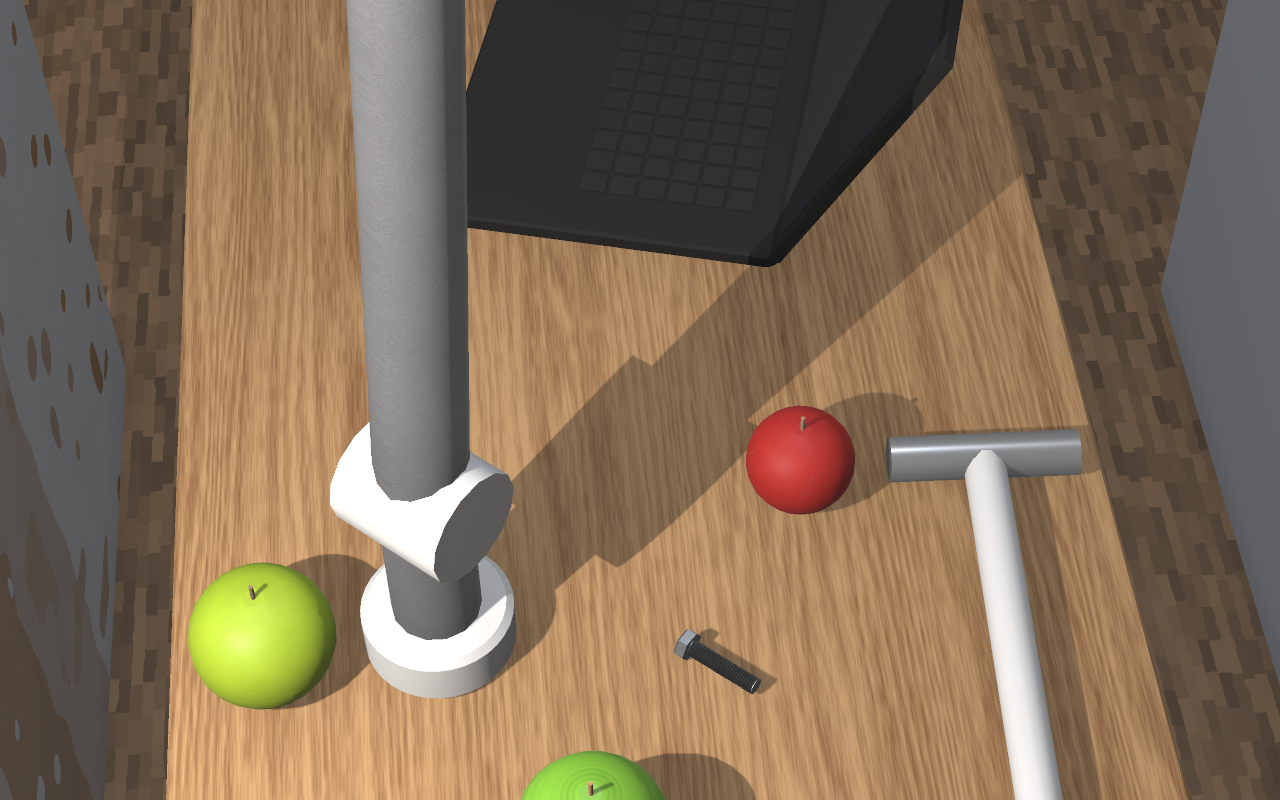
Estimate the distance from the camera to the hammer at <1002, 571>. about 1.35 meters
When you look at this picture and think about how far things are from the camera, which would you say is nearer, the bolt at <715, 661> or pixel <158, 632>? the bolt at <715, 661>
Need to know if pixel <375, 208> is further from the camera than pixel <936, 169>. no
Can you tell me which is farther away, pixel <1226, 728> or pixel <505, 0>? pixel <1226, 728>
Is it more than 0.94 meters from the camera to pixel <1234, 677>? yes
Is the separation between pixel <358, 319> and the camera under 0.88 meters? no
